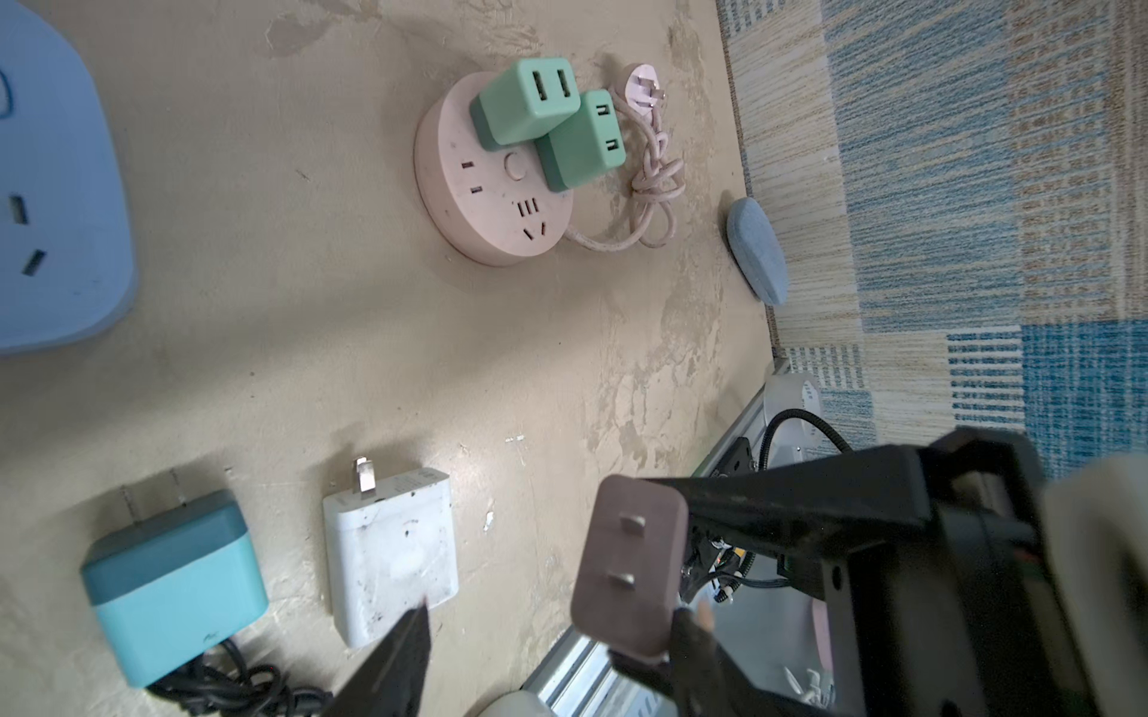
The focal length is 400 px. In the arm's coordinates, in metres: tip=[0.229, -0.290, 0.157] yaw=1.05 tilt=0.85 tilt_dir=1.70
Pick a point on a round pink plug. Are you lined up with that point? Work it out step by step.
Round pink plug: at (646, 90)
Spot straight below the gripper: (367, 460)
Error right in the picture ≈ 0.235 m
Error up in the picture ≈ 0.265 m
Picture right, in the arm's axes = (cos(yaw), sin(yaw)) = (cos(1.05), sin(1.05)) = (0.498, 0.867)
Picture up, in the arm's axes = (-sin(yaw), cos(yaw)) = (-0.867, 0.498)
Move = error right * picture right + error up * picture up = 0.235 * (0.498, 0.867) + 0.265 * (-0.867, 0.498) = (-0.113, 0.336) m
Goal = tip + move = (0.229, -0.290) + (-0.113, 0.336) = (0.116, 0.046) m
Length of the move = sqrt((-0.113)^2 + 0.336^2) = 0.354 m
Lined up (within 0.02 m)? 0.354 >= 0.02, so no
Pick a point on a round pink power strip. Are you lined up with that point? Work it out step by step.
Round pink power strip: at (490, 180)
Spot straight below the gripper: (367, 460)
Error right in the picture ≈ 0.064 m
Error up in the picture ≈ 0.140 m
Picture right, in the arm's axes = (cos(yaw), sin(yaw)) = (cos(1.05), sin(1.05)) = (0.498, 0.867)
Picture up, in the arm's axes = (-sin(yaw), cos(yaw)) = (-0.867, 0.498)
Move = error right * picture right + error up * picture up = 0.064 * (0.498, 0.867) + 0.140 * (-0.867, 0.498) = (-0.090, 0.125) m
Goal = tip + move = (0.229, -0.290) + (-0.090, 0.125) = (0.139, -0.165) m
Length of the move = sqrt((-0.090)^2 + 0.125^2) = 0.154 m
Lined up (within 0.02 m)? 0.154 >= 0.02, so no
